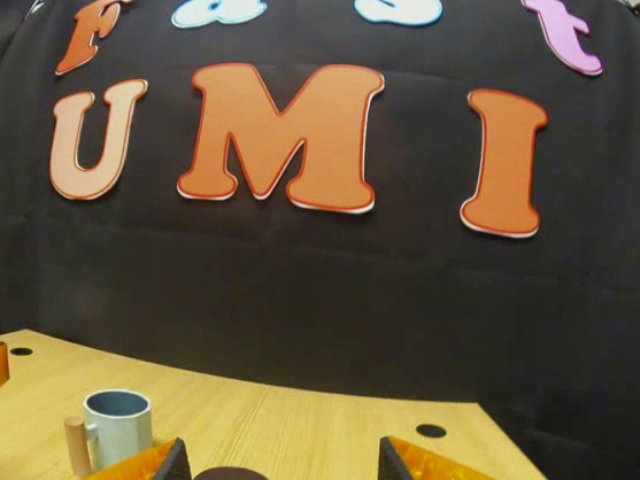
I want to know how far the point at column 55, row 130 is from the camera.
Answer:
71.5 centimetres
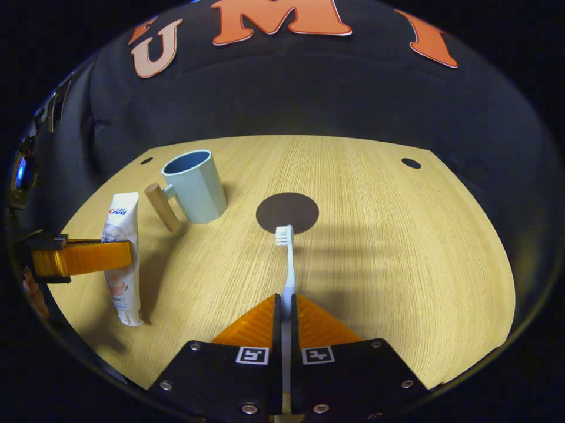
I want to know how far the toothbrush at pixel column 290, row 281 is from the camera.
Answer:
14.8 centimetres
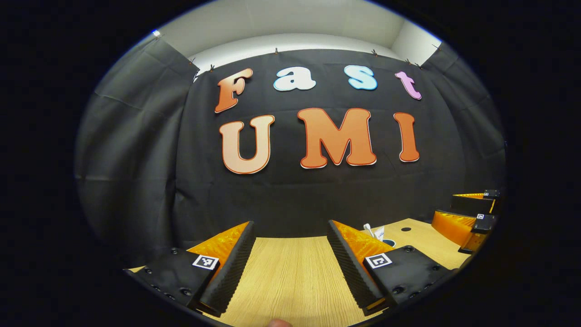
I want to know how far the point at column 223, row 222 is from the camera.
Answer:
59.3 centimetres
